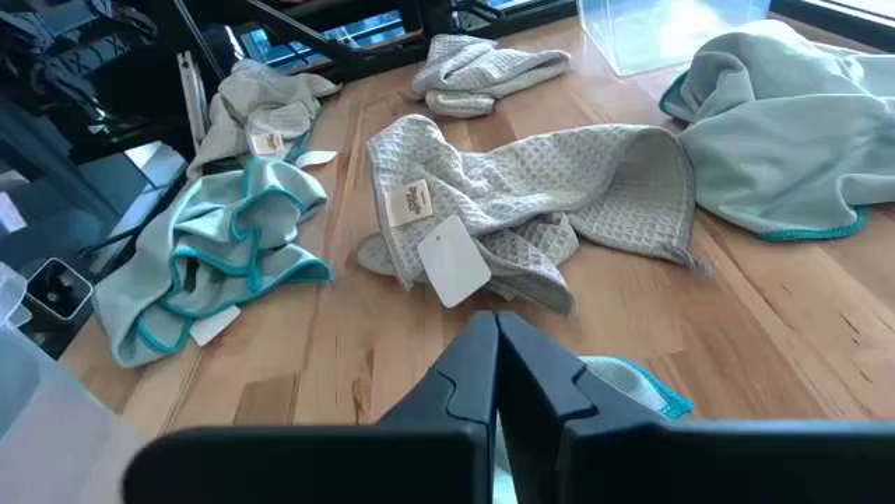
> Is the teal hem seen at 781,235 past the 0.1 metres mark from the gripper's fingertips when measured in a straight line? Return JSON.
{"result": true}
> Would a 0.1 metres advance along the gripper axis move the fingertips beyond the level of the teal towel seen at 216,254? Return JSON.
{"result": false}
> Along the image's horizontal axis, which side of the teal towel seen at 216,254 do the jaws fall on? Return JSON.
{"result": "right"}
